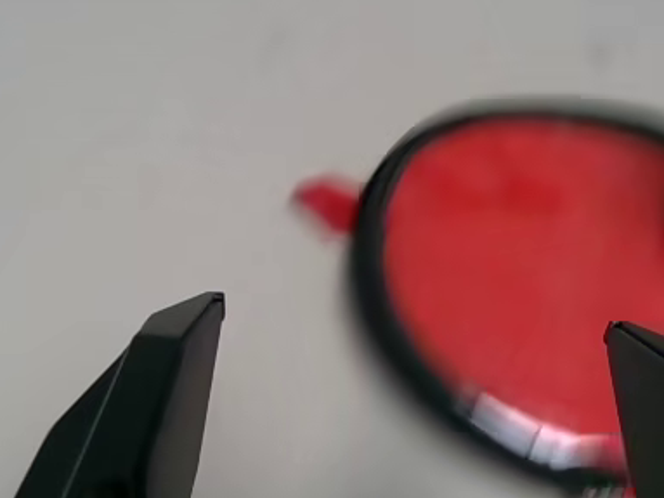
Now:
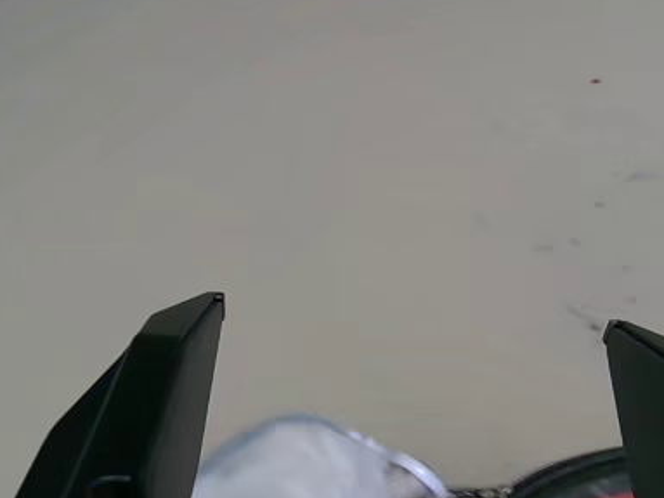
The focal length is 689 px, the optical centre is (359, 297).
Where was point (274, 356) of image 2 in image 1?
out of view
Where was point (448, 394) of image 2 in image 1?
[425, 29]
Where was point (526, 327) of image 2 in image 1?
[506, 12]
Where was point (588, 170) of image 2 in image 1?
out of view
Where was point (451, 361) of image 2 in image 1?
[436, 11]
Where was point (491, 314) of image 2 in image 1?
out of view
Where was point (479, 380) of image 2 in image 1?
[454, 30]
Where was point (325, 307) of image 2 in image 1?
out of view
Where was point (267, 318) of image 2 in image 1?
out of view
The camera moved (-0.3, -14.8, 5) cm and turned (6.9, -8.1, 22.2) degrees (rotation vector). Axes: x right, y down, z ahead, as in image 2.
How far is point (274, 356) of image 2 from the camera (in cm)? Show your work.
Same point in image 1: out of view, so can't triangulate
Depth ≈ 33.6 cm
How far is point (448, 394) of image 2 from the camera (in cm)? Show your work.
Same point in image 1: (425, 29)
Lens distortion: small
Corrected for the turn = (425, 29) rotated by (-6.9, 8.1, -22.2) degrees = (429, 93)
Parallax in y = 93 − 394 = -301 px
Pixels from centre = 93 − 297 = -204 px
Depth = (focal length × move down − pixels from centre × move ahead) / parallax = (689 × (-14.8) − (-204) × 5) / (-301) = (-10197.2 − (-1020)) / (-301) = -9177.2 / (-301) = 30.5 cm
